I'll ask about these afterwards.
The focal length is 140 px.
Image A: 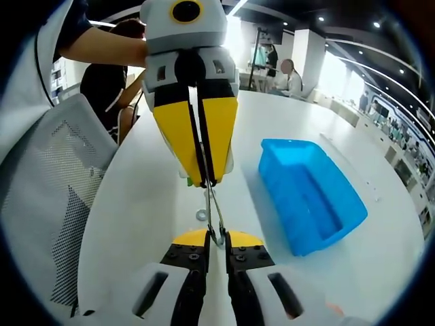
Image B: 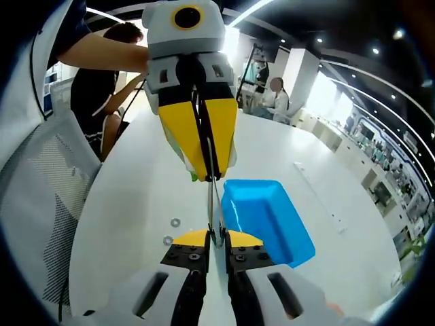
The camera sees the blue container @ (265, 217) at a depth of 26.3 cm.
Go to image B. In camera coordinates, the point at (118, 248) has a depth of 14.8 cm.
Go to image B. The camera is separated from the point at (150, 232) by 18.8 cm.
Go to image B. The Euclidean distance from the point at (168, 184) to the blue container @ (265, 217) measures 20.2 cm.
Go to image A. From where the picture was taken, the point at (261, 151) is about 27.6 cm away.
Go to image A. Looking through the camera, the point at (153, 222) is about 15.2 cm away.
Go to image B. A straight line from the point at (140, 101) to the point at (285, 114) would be 292.2 cm long.
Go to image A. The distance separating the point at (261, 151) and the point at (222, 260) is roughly 21.1 cm.
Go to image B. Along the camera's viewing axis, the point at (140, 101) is 259.9 cm out.
